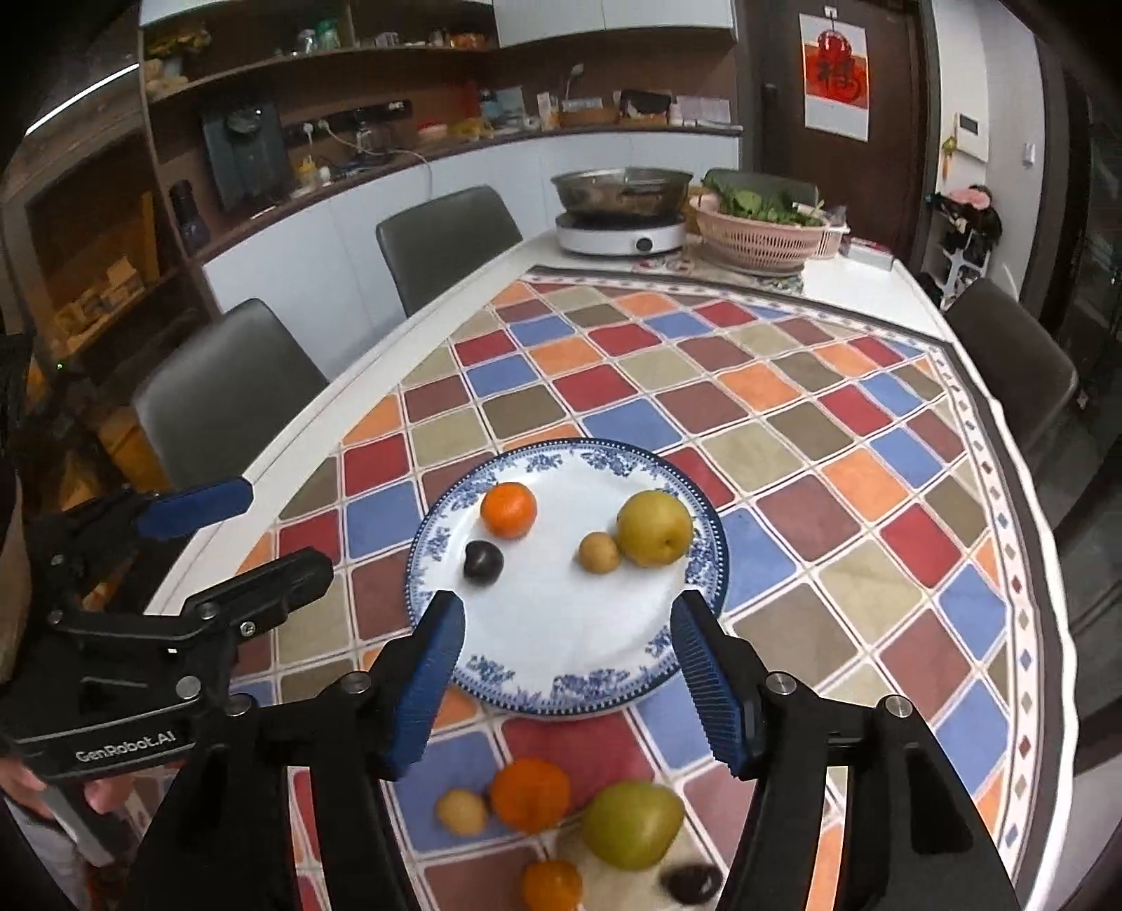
(1) Sweeping your eyes across from the right edge, would the basket at (754, 244) be seen before or after the midpoint? Format: JSON
Solution: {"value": "before"}
(2) For someone facing the lens head-on, which arm, right or left, could reach the basket at (754, 244) without crossing their body? Format: JSON
Solution: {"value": "left"}
